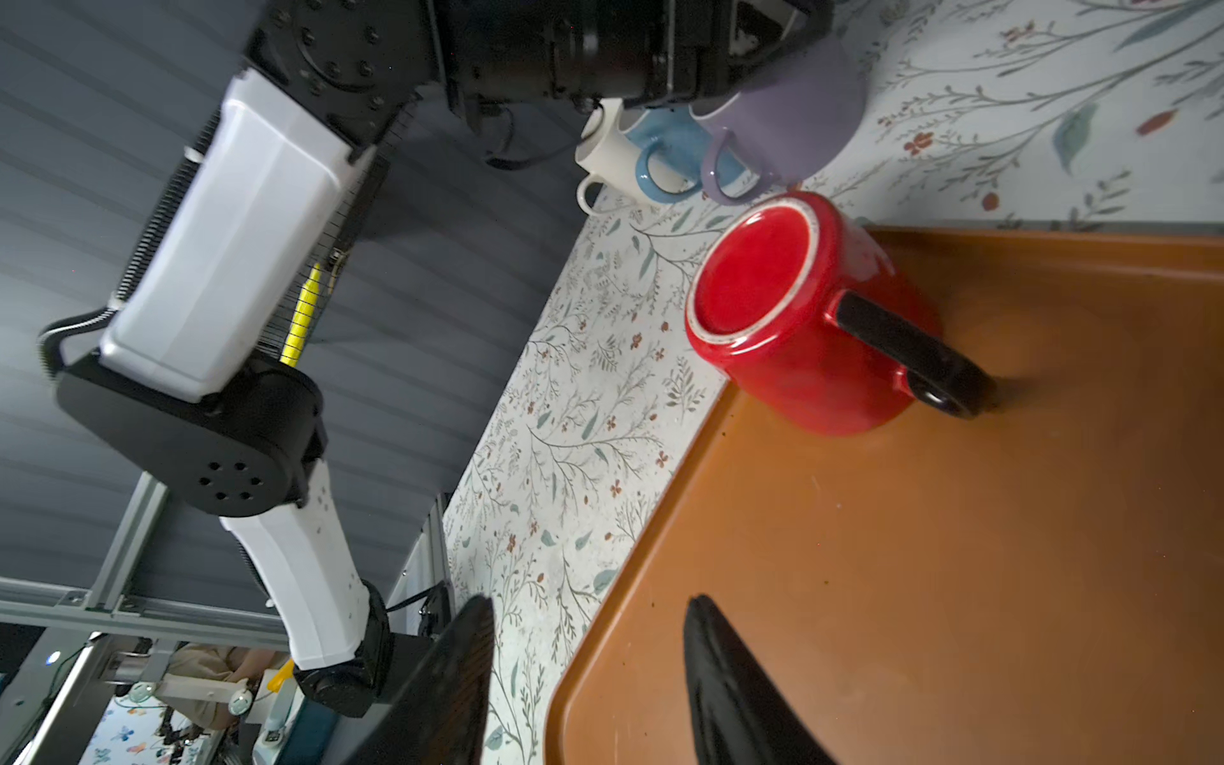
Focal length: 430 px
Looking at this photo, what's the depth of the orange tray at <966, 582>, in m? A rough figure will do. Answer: 0.16 meters from the camera.
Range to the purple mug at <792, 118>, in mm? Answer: 275 millimeters or so.
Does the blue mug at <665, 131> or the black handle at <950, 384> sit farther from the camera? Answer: Probably the blue mug.
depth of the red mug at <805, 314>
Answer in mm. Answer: Around 165 millimeters.
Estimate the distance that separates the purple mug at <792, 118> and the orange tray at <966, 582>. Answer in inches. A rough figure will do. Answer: They're about 10 inches apart.
